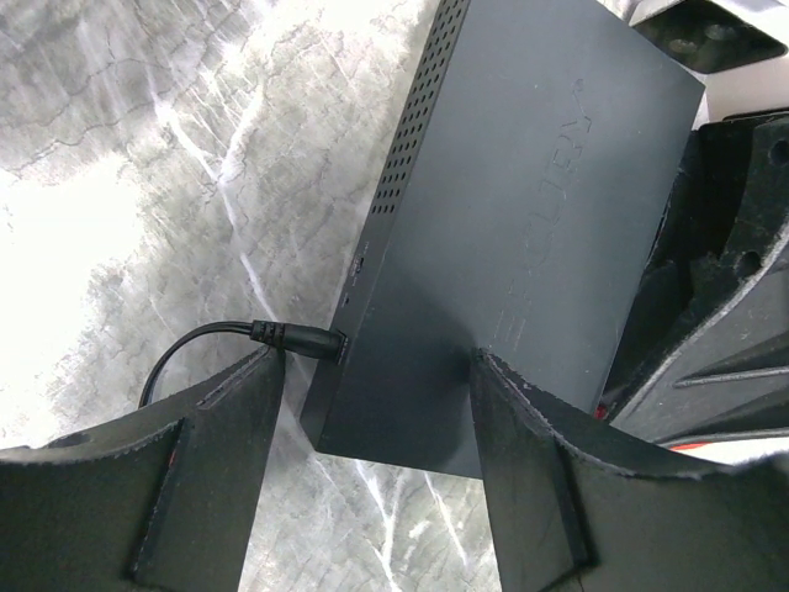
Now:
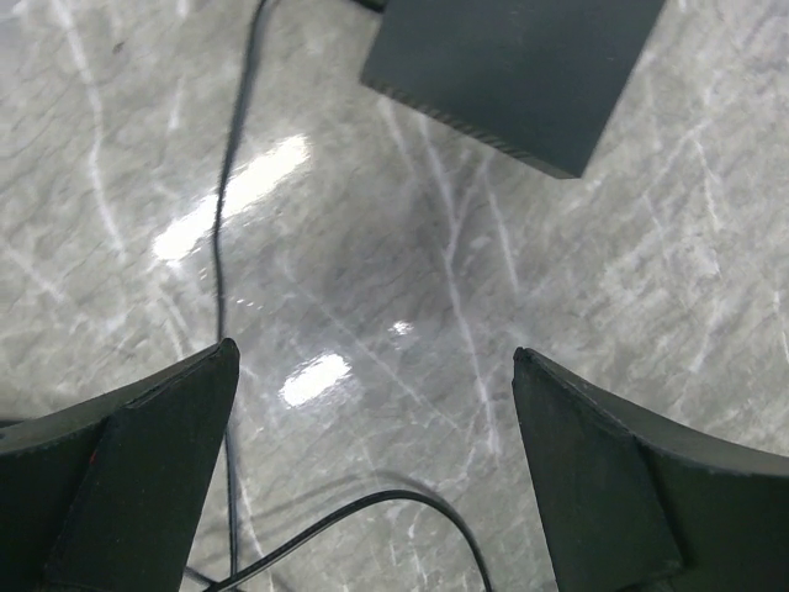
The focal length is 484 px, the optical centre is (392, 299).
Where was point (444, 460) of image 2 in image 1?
out of view
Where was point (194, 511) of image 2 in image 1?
on the gripper
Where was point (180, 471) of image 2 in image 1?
on the gripper
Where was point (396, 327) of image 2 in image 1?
out of view
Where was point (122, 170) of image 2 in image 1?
out of view
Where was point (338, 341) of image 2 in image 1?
out of view
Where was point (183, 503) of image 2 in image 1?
on the gripper
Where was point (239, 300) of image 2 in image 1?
out of view
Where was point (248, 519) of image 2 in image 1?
out of view
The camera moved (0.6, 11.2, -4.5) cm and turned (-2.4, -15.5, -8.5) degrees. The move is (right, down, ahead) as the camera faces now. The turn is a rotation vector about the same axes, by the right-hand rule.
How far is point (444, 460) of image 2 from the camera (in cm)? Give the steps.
Same point in image 1: out of view, so can't triangulate
Depth ≈ 25.0 cm
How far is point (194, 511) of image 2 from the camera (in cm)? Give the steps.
Same point in image 1: it moves with the camera, so can't triangulate
Depth ≈ 11.9 cm
